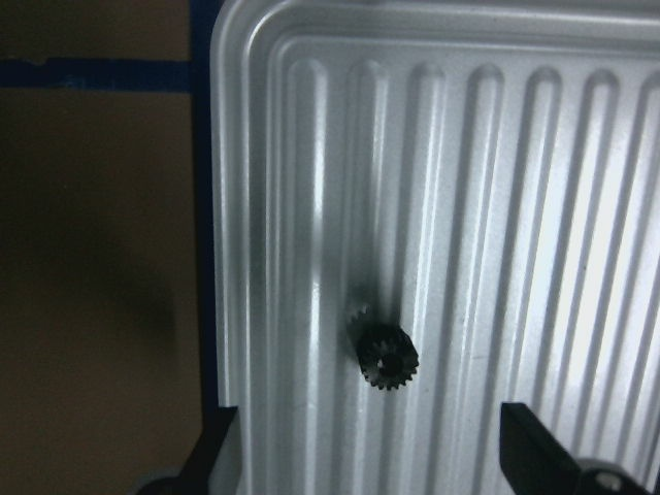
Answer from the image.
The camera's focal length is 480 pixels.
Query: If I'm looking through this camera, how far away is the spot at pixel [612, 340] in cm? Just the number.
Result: 19.0
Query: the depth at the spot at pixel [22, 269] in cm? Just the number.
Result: 17.2
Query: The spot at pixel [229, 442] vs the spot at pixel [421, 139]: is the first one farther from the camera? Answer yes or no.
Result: no
